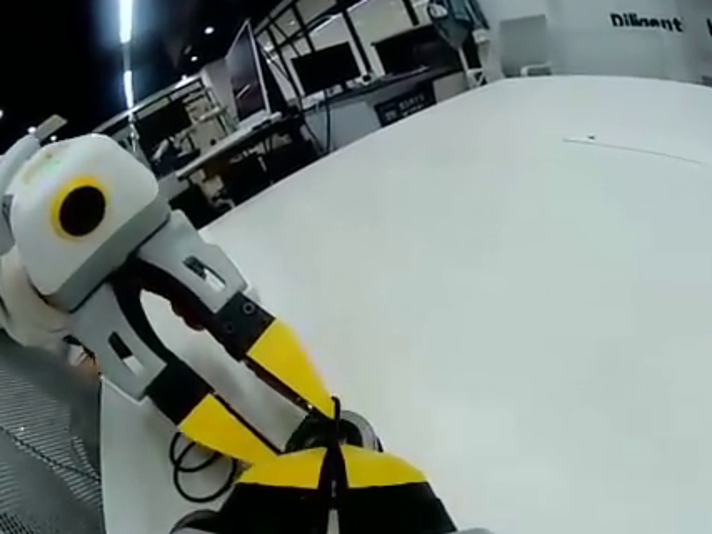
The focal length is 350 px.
Operator: Checking: how far is the spot at pixel column 342, row 332 from my camera right now, in centimetres? A rough figure will do. Leave out the unit.
Robot: 22
Operator: does the camera sit more than 900 centimetres from the spot at pixel column 277, row 54
Robot: no
Operator: How far from the spot at pixel column 437, row 419 is the spot at pixel column 386, row 60, in centimetres? A rough figure will do. Leave out the unit.
Robot: 369
